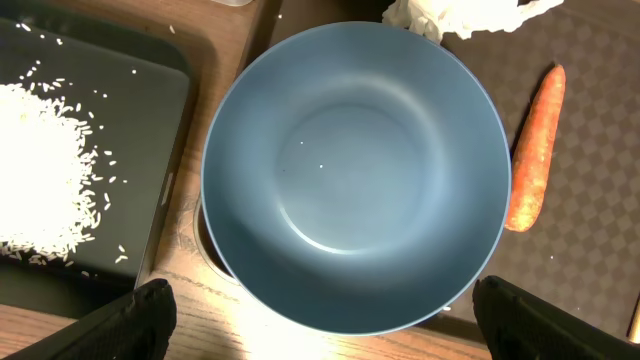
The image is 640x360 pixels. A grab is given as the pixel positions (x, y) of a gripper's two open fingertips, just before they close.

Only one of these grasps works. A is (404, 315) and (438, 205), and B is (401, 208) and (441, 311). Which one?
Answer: B

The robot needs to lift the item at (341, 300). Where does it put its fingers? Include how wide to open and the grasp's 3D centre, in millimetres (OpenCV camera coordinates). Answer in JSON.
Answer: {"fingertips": [[297, 339], [312, 225]], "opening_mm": 85, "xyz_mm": [-13, 74, 235]}

